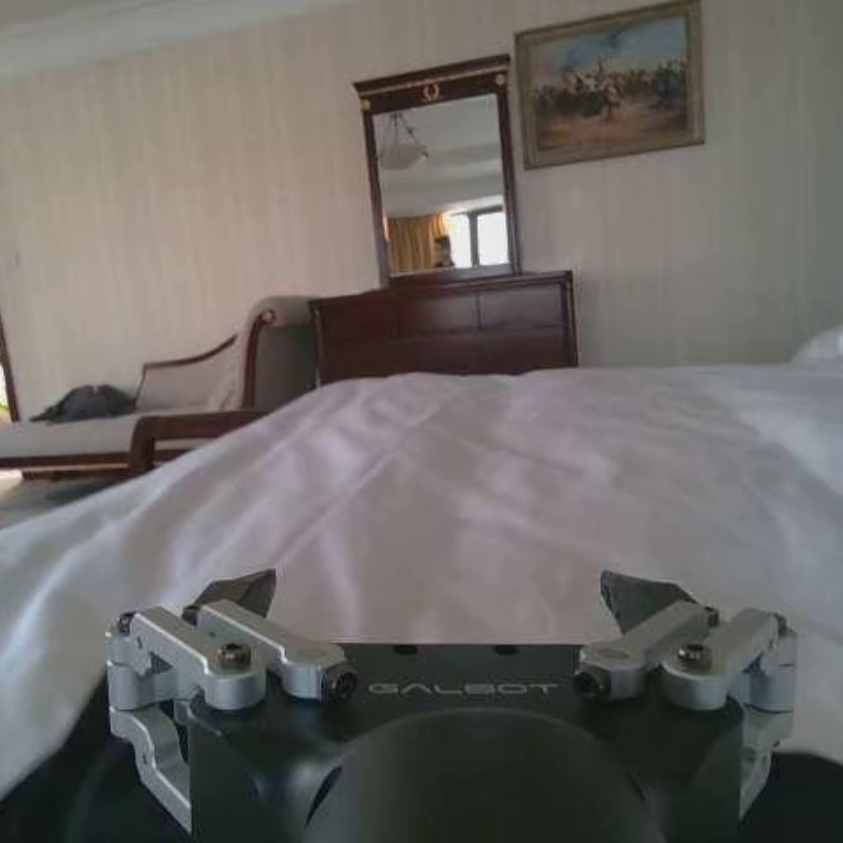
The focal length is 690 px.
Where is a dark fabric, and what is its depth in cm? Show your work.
Location: (88, 403)
Edges: (48, 407), (132, 397)
Span in pixels = sqrt((132 - 48)^2 + (407 - 397)^2) = 85 px
Actual span ≈ 43.2 cm
Distance from the camera = focal length * actual span / span in pixels = 690 * 43.2 / 85 = 350.7 cm
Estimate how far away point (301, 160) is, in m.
3.516
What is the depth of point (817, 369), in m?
1.136
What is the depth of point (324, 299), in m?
3.131
